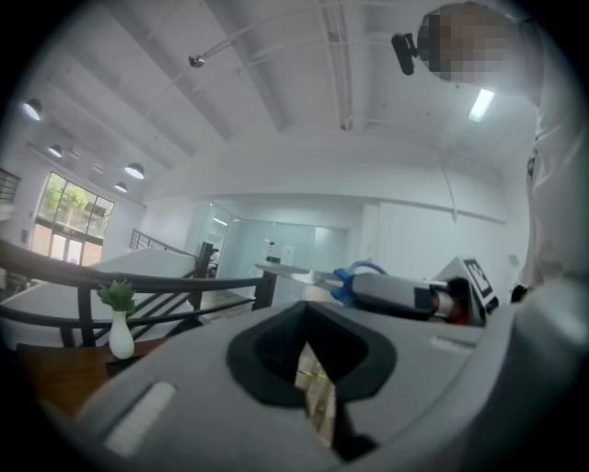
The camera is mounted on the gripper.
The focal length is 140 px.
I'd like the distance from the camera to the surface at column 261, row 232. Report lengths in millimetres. Roughly 4410 millimetres.
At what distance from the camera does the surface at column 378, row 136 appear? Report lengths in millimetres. Roughly 1883 millimetres.
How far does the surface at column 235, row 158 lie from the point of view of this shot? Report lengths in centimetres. Roughly 256.9 centimetres.
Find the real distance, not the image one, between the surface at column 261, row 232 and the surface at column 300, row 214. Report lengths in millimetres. Roughly 1401 millimetres.
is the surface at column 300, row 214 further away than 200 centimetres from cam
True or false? True.
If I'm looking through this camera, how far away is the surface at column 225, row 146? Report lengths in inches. Roughly 112.2 inches.
